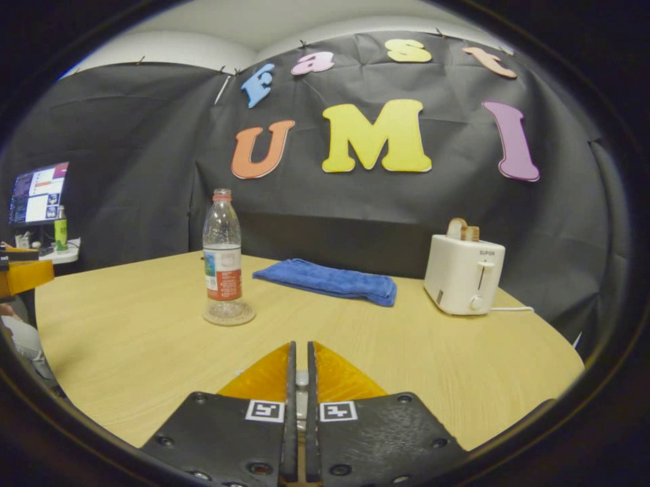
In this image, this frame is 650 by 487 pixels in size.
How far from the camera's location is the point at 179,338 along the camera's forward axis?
0.221 meters

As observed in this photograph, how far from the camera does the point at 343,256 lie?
70.3 cm

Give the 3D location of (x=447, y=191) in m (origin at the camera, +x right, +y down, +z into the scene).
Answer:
(0.359, -0.174, 0.541)

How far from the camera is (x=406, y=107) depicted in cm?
55.8

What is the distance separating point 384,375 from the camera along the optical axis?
0.202 meters

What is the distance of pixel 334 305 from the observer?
0.424m

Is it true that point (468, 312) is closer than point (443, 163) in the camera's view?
Yes

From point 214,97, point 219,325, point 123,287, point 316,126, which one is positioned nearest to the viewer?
point 219,325

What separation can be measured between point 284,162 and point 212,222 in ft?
1.891

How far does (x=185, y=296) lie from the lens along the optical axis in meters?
0.363

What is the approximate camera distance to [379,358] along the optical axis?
0.793 feet

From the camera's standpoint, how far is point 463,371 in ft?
0.615

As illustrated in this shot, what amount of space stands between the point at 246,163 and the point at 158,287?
69.3 centimetres

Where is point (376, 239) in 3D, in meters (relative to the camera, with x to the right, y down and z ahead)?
(0.158, -0.016, 0.654)

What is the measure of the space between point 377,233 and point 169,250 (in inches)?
36.87

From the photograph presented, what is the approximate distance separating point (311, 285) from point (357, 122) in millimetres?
635

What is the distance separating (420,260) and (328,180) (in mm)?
419

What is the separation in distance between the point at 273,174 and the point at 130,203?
0.681 m

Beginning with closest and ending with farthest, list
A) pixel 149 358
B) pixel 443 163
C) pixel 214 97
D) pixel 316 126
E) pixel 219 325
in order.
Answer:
pixel 149 358, pixel 219 325, pixel 443 163, pixel 316 126, pixel 214 97

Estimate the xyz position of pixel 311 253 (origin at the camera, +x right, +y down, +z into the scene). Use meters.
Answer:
(-0.047, 0.038, 0.743)

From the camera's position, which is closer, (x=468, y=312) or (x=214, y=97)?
(x=468, y=312)

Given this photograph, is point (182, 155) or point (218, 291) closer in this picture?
point (218, 291)

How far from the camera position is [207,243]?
29.1 centimetres
